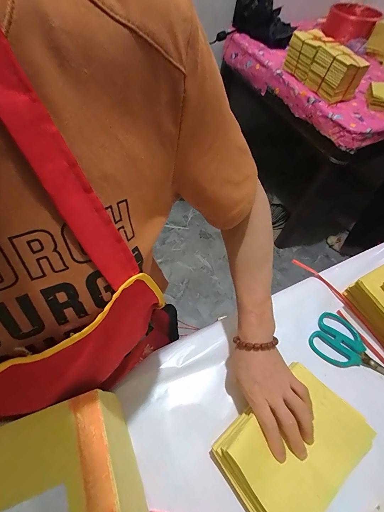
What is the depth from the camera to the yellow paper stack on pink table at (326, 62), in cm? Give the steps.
Edge pixels: (288, 44), (357, 88)
Physical size across the line of sight ~ 33.2 cm
Size in the image = sqrt((357 - 288)**2 + (88 - 44)**2) = 82 px
Focal length ~ 260 px
Distance from the camera = focal length * physical size / size in the image = 260 * 33.2 / 82 = 105.3 cm
